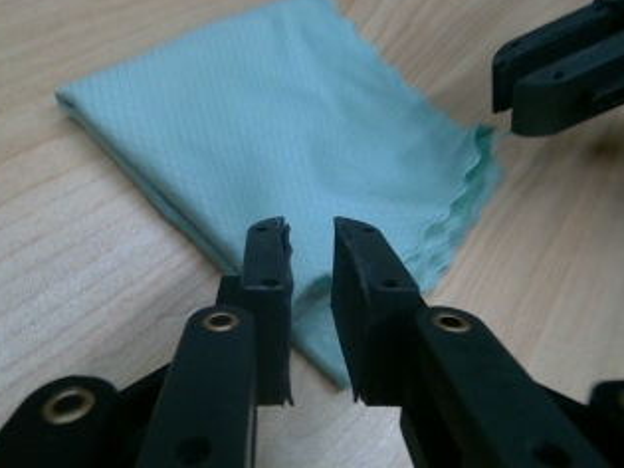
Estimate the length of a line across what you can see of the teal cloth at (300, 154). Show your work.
Actual size ≈ 12.9 cm
Edge pixels: (174, 40), (437, 278)
Size in pixels = √((437 − 174)² + (278 − 40)²) = 355 px
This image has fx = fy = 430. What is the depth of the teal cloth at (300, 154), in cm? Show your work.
Depth = focal length × actual size / size in pixels = 430 × 12.9 / 355 = 15.6 cm
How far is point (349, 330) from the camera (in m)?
0.08
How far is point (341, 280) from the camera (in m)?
0.09
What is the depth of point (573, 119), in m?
0.14
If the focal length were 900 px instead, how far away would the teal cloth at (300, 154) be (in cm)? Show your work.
Depth = focal length × actual size / size in pixels = 900 × 12.9 / 355 = 32.7 cm
